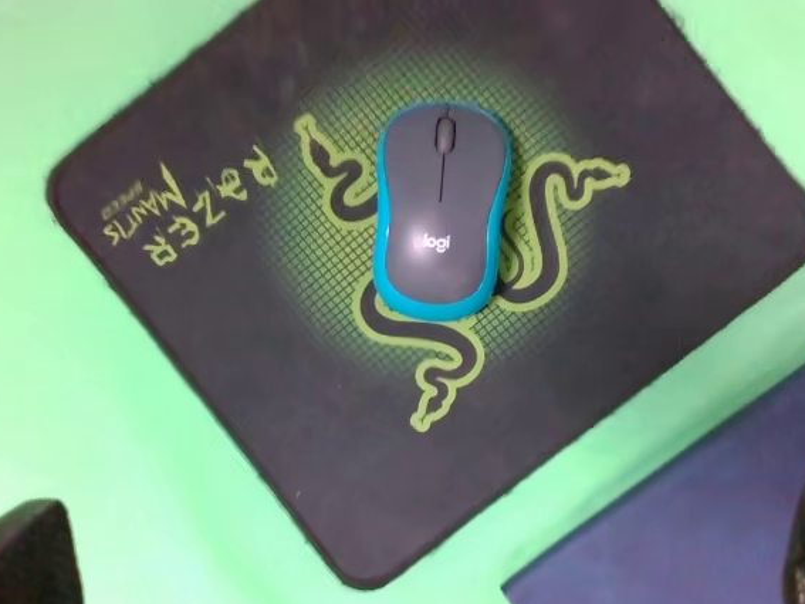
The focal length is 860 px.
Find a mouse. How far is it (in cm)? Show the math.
Location: (443, 152)
Edge pixels: (439, 321), (446, 103)
Size in the image = sqrt((446 - 439)^2 + (321 - 103)^2) = 218 px
Real size ≈ 9.5 cm
Depth = focal length * real size / size in the image = 860 * 9.5 / 218 = 37.5 cm
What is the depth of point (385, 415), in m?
0.402
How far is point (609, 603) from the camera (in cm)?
38.7
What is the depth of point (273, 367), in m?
0.403
